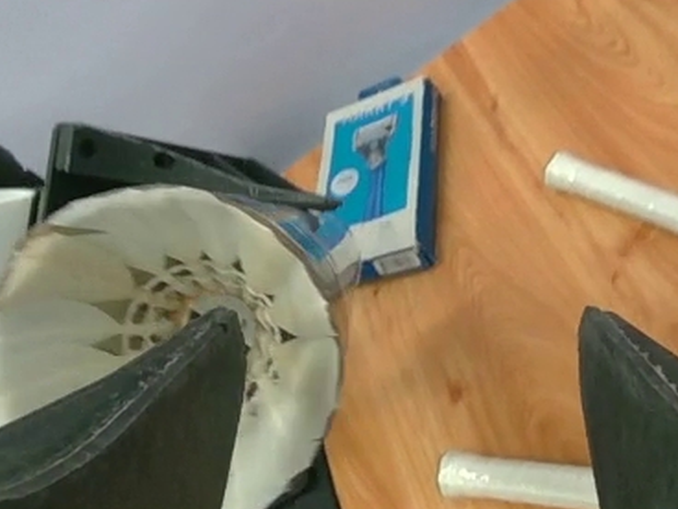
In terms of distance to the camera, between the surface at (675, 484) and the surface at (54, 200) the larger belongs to the surface at (54, 200).
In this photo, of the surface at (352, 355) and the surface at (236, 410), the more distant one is the surface at (352, 355).
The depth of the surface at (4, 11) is 725 mm.
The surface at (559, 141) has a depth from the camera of 639 mm.
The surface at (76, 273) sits 154 mm from the camera.
